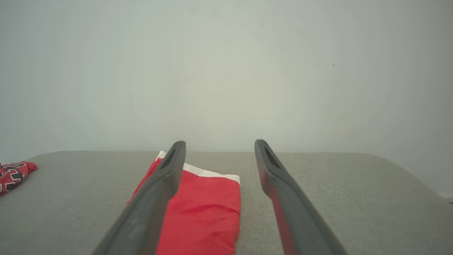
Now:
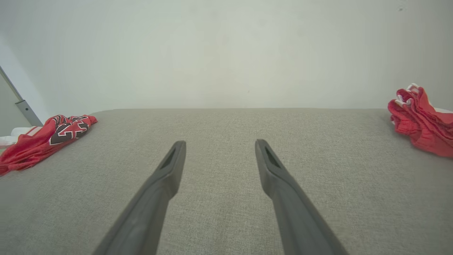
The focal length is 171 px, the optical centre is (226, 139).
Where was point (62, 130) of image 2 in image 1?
out of view
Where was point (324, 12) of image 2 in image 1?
[268, 66]
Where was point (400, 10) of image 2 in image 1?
[333, 66]
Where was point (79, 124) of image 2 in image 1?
[12, 174]
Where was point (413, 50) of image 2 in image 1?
[347, 98]
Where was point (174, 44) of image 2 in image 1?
[131, 87]
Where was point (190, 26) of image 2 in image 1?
[147, 72]
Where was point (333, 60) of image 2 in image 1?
[281, 107]
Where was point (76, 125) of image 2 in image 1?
[8, 176]
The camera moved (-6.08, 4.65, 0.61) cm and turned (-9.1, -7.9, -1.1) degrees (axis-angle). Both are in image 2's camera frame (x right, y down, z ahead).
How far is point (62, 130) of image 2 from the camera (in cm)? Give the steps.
Match in image 1: out of view, so can't triangulate
Depth by eye ≈ 37.7 cm
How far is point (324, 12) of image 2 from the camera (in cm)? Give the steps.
Match in image 1: (268, 66)
Lens distortion: too large to triangulate
Depth by eye ≈ 42.7 cm
